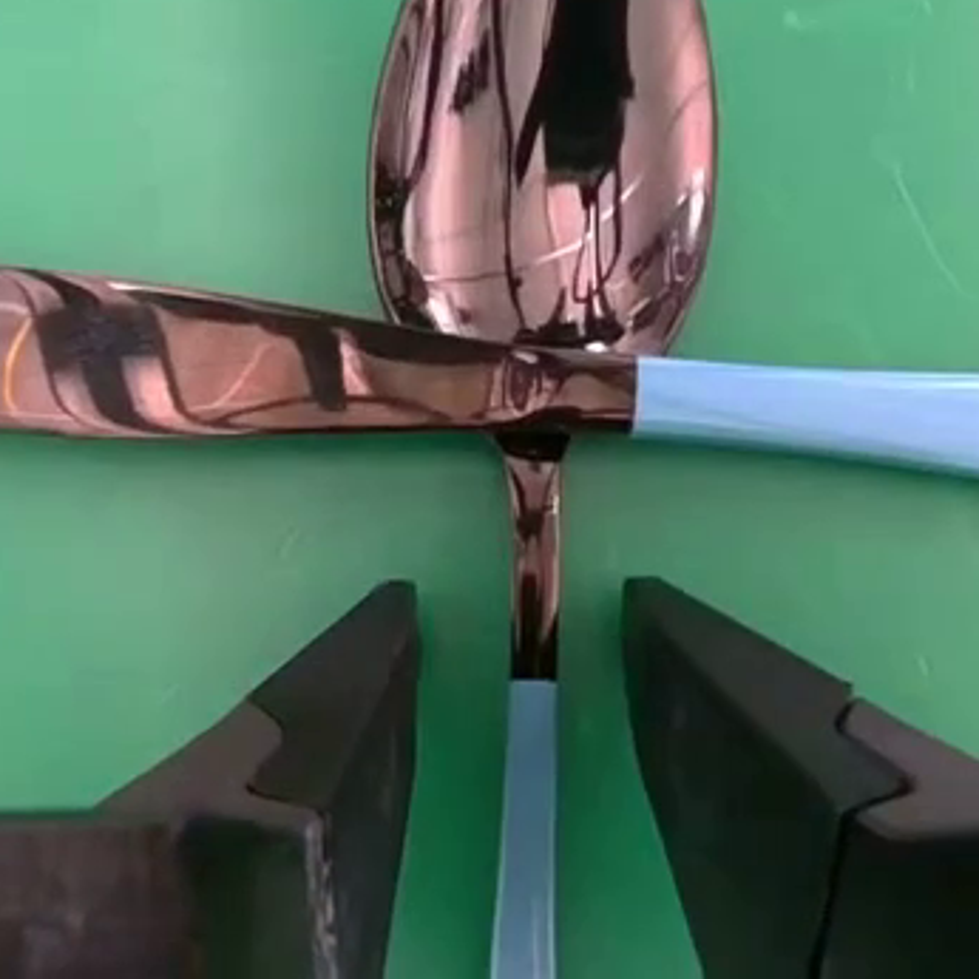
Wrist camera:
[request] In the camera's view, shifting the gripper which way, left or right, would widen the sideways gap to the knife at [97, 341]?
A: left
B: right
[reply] B
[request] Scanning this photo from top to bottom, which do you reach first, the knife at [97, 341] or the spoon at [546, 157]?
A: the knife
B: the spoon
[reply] B
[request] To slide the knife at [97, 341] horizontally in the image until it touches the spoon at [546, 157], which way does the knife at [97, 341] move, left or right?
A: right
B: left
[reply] A
